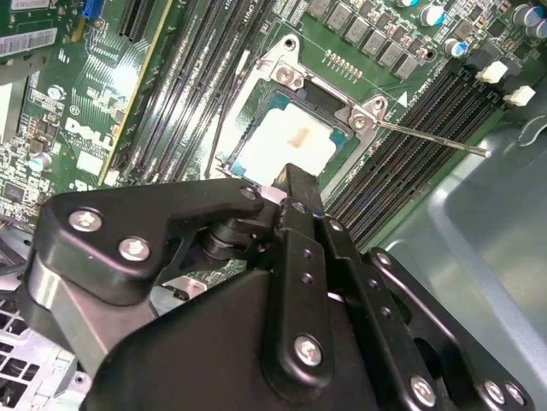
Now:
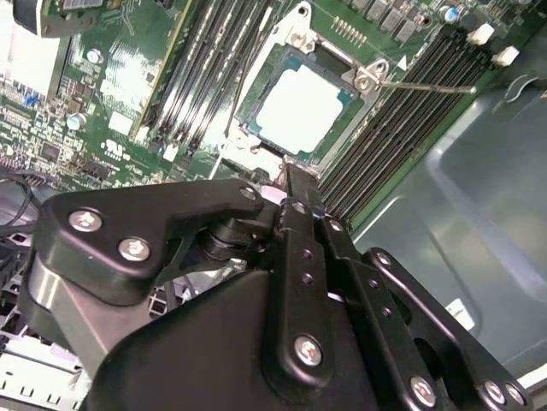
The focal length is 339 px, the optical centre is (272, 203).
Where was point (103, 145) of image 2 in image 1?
[72, 185]
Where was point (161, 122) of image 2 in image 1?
[135, 163]
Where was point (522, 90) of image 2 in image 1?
[539, 134]
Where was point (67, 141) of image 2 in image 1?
[31, 182]
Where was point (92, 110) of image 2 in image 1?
[58, 149]
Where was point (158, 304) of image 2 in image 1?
hidden
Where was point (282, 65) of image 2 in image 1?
[267, 103]
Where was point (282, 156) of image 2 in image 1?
hidden
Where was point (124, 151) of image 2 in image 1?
hidden
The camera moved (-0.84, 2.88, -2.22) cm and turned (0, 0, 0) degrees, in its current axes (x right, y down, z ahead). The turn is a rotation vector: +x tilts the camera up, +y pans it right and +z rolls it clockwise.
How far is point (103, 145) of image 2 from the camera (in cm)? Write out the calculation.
In image 1: (72, 185)
Lens distortion: small
Corrected for the turn = (72, 185) rotated by (0, 0, 0) degrees = (72, 185)
Disparity in y = 185 − 145 = 40 px
Pixels from centre = 185 − 203 = -18 px
Depth = (focal length × move down − pixels from centre × move ahead) / disparity = (339 × 2.88 − (-18) × (-2.22)) / 40 = (976.32 − 39.96) / 40 = 936.36 / 40 = 23.4 cm
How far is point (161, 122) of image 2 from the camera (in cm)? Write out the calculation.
In image 1: (135, 163)
Lens distortion: small
Corrected for the turn = (135, 163) rotated by (0, 0, 0) degrees = (135, 163)
Disparity in y = 163 − 122 = 41 px
Pixels from centre = 163 − 203 = -40 px
Depth = (focal length × move down − pixels from centre × move ahead) / disparity = (339 × 2.88 − (-40) × (-2.22)) / 41 = (976.32 − 88.8) / 41 = 887.52 / 41 = 21.6 cm
